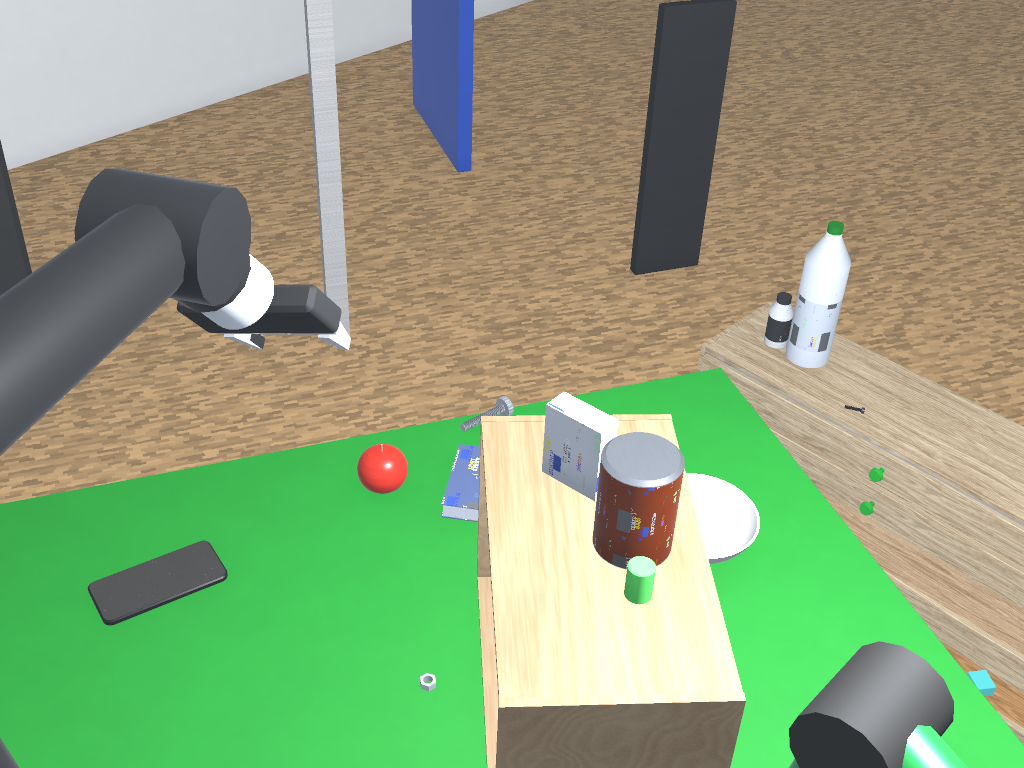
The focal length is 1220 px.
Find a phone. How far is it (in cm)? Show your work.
Pixel: (156, 582)
Edges: (95, 606), (218, 557)
Span in the image = √((218 - 95)² + (606 - 557)²) = 132 px
Physical span ≈ 14.6 cm
Depth = focal length × physical span / span in the image = 1220 × 14.6 / 132 = 134.9 cm
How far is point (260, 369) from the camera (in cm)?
315.7
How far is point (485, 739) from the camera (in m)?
1.251
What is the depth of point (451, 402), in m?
3.075
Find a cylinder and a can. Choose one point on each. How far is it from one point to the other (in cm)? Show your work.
Cylinder: at (639, 580), depth ≈ 106.2 cm
Can: at (637, 498), depth ≈ 105.5 cm
Difference in the image plane ≈ 7.2 cm
Depth difference = 106.2 - 105.5 = 0.7 cm
Distance = √(difference in the image plane² + depth difference²) = √(7.2² + 0.7²) = 7.2 cm
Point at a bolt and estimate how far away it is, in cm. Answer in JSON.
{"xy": [500, 409], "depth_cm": 165.9}
